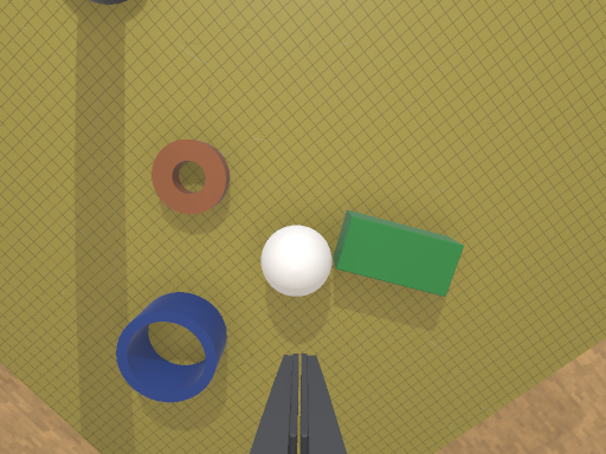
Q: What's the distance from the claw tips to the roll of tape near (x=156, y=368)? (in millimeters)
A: 325 millimeters
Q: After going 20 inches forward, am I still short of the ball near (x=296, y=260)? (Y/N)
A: N
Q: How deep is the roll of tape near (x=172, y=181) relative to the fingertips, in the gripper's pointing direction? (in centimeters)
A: 24 centimeters
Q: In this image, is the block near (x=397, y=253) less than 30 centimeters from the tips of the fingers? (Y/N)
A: Y
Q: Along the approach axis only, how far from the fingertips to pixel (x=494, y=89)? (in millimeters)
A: 261 millimeters
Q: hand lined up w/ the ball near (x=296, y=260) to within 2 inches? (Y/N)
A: Y
